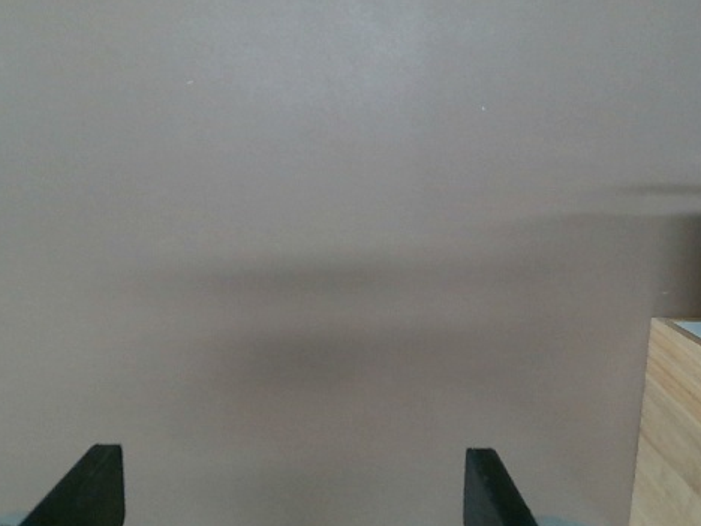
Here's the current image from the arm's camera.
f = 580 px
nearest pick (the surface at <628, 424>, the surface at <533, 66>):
surface at <533, 66>
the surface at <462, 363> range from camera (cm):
58.6
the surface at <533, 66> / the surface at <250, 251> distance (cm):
31.2
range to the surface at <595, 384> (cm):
59.5
